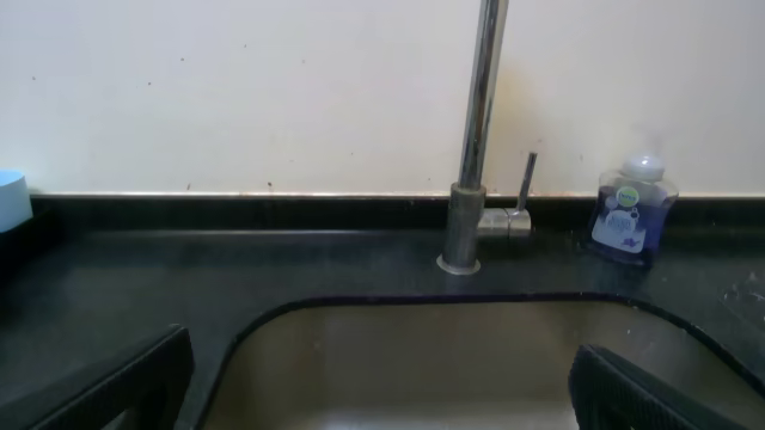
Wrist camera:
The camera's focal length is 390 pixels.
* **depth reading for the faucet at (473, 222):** 14.2 inches
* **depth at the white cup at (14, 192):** 14.5 inches
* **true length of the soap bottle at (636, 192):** 4.3 inches
